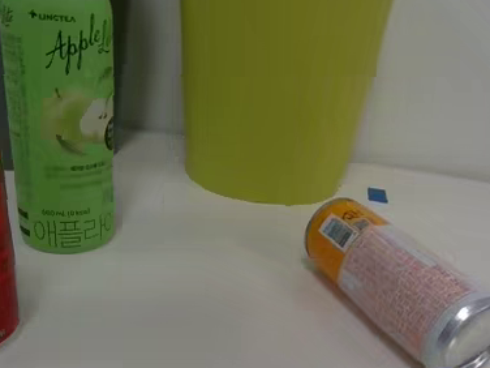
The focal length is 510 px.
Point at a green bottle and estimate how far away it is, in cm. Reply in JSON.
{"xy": [55, 28], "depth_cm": 27.7}
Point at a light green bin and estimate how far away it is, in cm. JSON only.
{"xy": [283, 37], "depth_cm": 38.9}
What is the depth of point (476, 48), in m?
0.54
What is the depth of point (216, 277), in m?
0.34
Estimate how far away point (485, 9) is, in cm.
51.8
